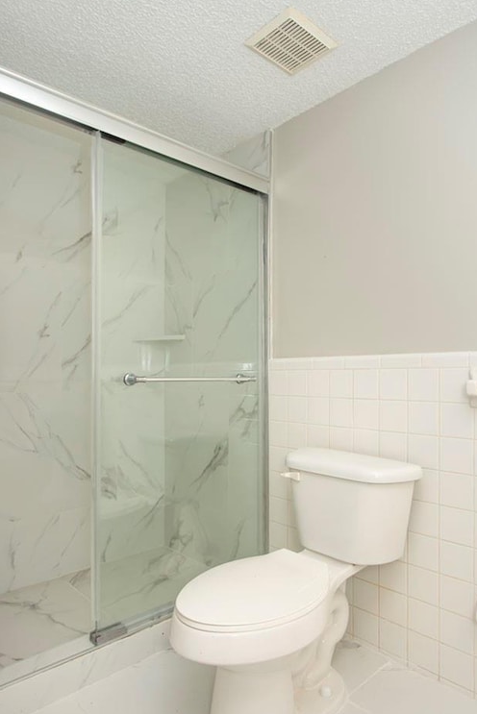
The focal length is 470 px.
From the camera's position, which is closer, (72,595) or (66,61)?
(66,61)

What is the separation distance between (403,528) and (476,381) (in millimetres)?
503

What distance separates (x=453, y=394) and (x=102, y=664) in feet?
4.58

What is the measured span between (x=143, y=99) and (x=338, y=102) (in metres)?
0.75

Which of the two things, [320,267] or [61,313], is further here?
[61,313]

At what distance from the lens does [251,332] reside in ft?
6.62

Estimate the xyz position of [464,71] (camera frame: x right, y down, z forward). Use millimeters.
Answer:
(687, -865, 1401)

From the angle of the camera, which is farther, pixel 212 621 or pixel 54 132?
pixel 54 132

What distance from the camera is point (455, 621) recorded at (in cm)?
138

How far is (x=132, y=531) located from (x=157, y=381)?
0.56 m

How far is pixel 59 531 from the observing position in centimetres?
219

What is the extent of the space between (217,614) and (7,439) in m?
1.41

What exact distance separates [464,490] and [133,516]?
1136 millimetres

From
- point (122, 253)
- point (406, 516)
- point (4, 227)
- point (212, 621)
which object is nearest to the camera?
point (212, 621)

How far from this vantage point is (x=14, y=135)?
6.78 feet

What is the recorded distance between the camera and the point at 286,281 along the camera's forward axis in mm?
1957

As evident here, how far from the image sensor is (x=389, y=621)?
1.55 m

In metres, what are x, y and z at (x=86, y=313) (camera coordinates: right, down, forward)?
(-0.68, -0.19, 2.15)

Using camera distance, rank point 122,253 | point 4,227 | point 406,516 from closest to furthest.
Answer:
point 406,516, point 122,253, point 4,227

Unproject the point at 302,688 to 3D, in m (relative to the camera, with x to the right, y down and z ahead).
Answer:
(0.19, 1.00, 1.39)

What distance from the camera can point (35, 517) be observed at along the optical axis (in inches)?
84.2

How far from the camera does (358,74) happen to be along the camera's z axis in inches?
64.9

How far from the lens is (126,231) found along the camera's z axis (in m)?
1.72
